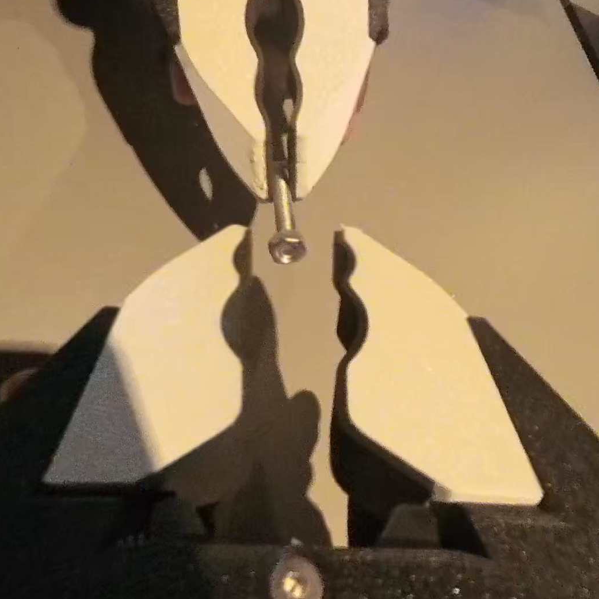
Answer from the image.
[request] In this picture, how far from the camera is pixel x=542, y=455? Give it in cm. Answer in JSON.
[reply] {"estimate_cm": 6.8}
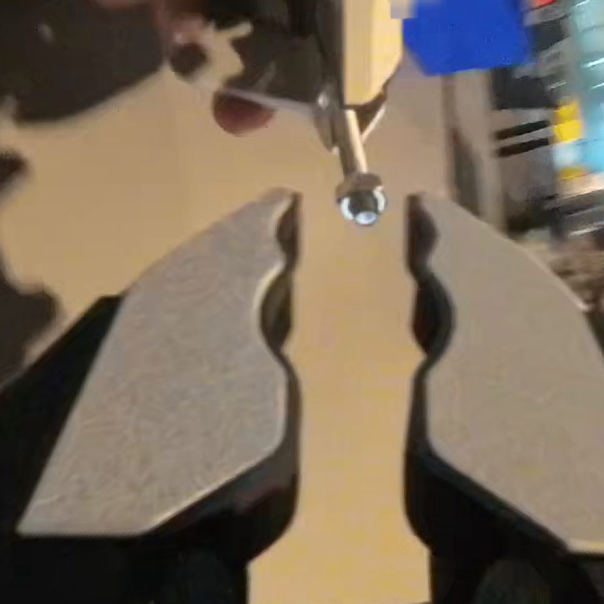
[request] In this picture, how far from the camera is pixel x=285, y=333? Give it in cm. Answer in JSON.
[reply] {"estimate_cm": 11.0}
